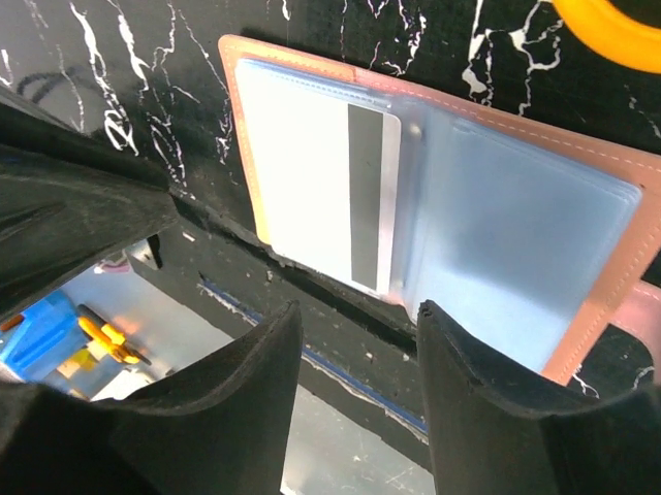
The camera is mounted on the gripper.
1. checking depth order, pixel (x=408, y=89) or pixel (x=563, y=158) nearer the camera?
pixel (x=563, y=158)
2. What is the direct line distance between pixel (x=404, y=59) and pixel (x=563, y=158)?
about 5.5 cm
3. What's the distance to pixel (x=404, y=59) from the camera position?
about 13.4 cm
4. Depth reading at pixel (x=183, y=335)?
about 47.0 cm
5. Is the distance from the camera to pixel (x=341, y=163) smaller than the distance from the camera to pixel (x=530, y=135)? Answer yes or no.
no
